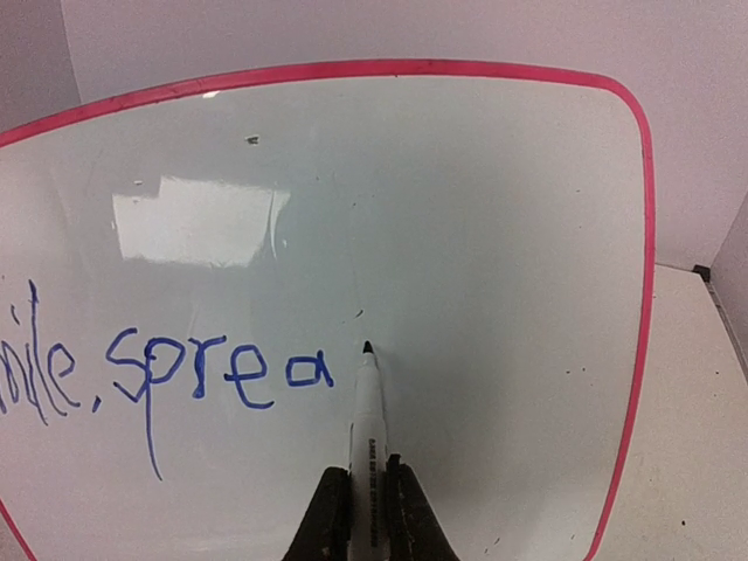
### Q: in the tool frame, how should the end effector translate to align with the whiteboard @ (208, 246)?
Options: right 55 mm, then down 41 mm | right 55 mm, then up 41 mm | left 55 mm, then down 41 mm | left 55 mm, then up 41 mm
left 55 mm, then up 41 mm

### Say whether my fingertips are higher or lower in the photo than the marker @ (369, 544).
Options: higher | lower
higher

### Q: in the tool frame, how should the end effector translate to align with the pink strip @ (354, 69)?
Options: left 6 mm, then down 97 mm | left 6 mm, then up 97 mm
left 6 mm, then up 97 mm

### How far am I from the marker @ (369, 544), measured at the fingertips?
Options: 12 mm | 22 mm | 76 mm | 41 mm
22 mm

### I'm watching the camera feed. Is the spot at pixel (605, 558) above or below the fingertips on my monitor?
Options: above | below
below

